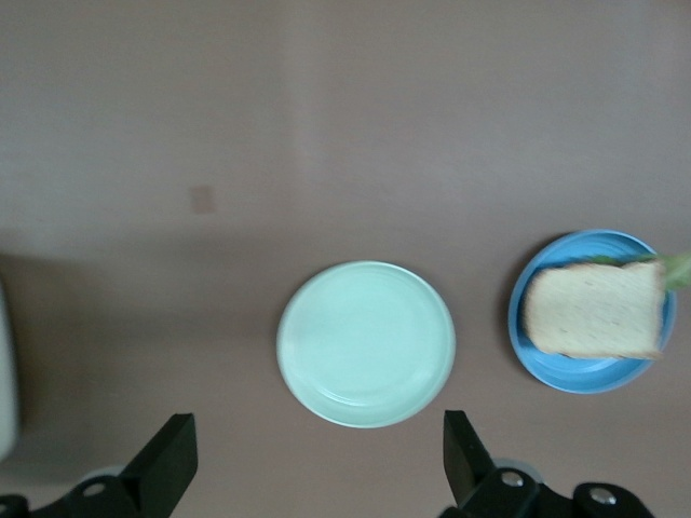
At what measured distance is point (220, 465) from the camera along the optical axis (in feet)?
1.686

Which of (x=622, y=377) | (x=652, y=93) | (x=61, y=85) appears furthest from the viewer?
(x=622, y=377)

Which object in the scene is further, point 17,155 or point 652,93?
point 652,93

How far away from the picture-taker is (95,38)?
42.9 cm

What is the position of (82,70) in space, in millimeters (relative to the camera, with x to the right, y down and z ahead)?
(-278, -202, 433)

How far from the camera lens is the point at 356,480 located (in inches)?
20.81

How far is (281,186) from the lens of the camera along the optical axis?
464 mm

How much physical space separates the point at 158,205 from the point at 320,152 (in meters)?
0.188

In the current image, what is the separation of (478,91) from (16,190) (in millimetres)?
515

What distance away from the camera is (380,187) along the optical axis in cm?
47.2

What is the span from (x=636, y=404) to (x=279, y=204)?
51.7cm

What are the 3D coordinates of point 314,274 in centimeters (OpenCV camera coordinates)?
(-3.9, 1.3, 48.3)

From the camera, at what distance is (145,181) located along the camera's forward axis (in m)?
0.454

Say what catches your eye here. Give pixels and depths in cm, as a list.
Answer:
- sandwich [594, 311]: 46.0 cm
- blue plate [571, 372]: 50.9 cm

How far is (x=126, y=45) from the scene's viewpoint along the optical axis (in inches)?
16.99

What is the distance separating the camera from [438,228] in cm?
48.3

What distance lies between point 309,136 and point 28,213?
317 mm

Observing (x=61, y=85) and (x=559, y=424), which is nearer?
(x=61, y=85)
